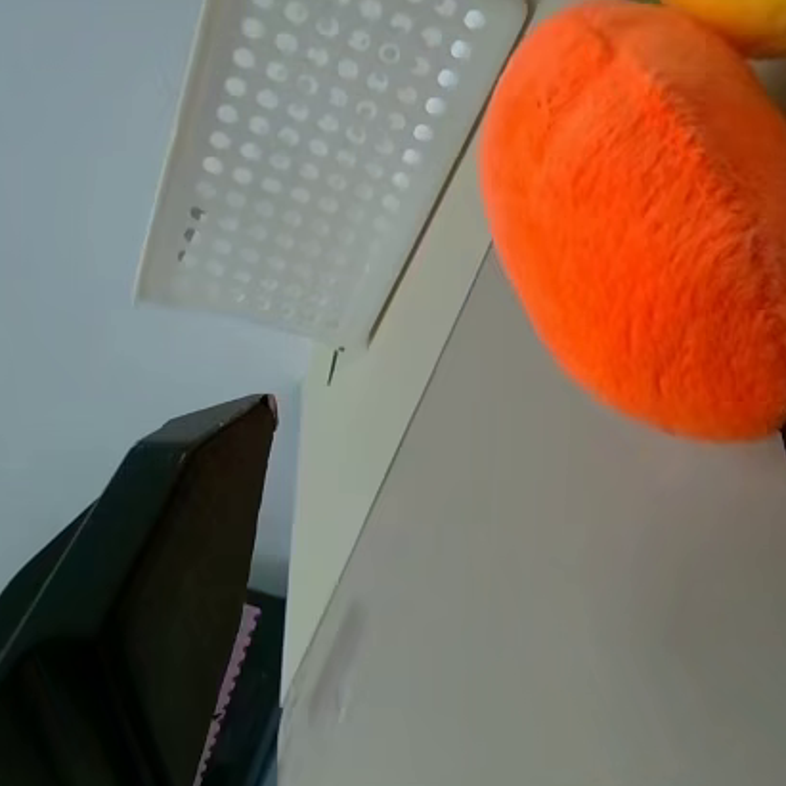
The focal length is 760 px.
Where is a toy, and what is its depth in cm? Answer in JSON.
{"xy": [666, 228], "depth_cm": 9.3}
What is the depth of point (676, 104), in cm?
9.4
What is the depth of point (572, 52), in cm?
10.6
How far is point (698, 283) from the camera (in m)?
0.09
